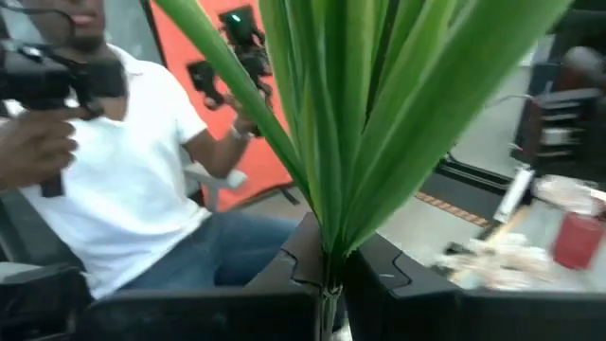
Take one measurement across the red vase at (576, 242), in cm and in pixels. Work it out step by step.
True size ~ 10.0 cm
Edge pixels: (568, 267), (587, 215)
Size in the image = sqrt((587 - 568)**2 + (267 - 215)**2) = 55 px
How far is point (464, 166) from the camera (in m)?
0.870
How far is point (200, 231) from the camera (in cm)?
88.6
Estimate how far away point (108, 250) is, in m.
0.731
